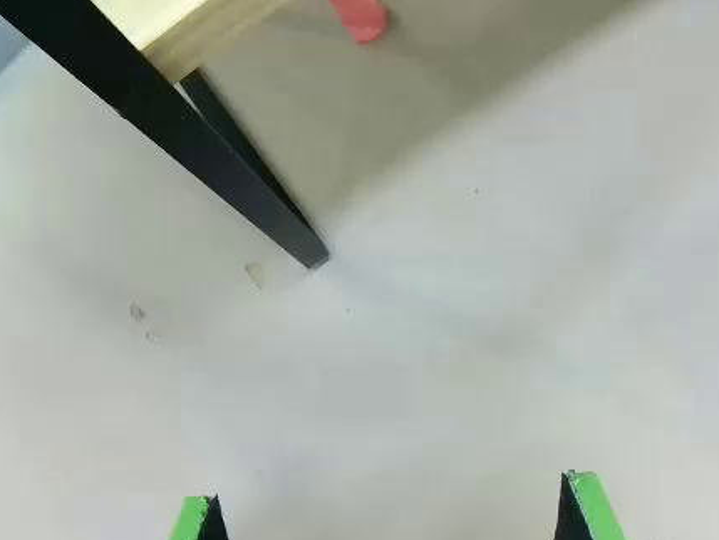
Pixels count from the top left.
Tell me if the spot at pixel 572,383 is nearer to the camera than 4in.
No
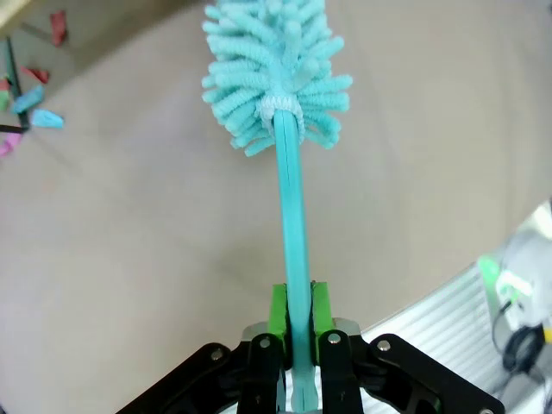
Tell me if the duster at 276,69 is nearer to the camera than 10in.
Yes
